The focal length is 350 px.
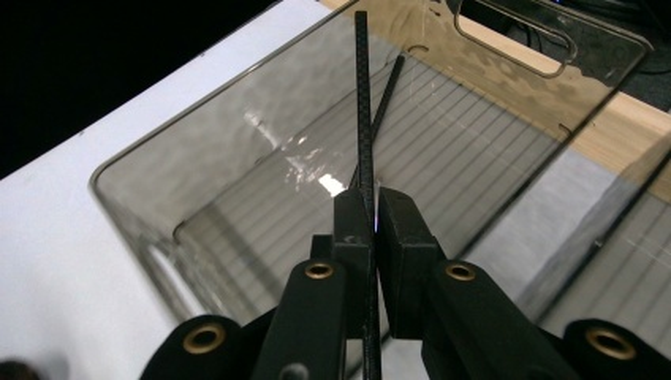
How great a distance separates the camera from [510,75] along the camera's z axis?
0.25 m

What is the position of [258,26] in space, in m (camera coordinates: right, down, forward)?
(-0.076, -0.162, 0.340)

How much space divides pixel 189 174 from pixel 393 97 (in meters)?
0.16

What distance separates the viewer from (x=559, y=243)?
206 mm

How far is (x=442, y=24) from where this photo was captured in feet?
0.88

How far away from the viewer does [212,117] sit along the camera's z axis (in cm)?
20.4

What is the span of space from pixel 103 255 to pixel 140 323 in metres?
0.06

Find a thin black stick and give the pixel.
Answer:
(364,103)

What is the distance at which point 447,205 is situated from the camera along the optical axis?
0.22 m

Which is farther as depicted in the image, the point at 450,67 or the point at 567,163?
the point at 450,67

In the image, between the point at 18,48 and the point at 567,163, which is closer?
the point at 567,163

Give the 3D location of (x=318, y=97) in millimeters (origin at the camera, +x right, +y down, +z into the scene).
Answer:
(-12, -69, 258)

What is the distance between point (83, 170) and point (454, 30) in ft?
1.03

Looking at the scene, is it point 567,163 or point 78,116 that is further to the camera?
point 78,116

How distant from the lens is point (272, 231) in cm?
23.0

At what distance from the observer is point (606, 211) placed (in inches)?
8.36

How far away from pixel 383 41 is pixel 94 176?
21.7 cm

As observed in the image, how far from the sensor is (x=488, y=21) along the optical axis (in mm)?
237
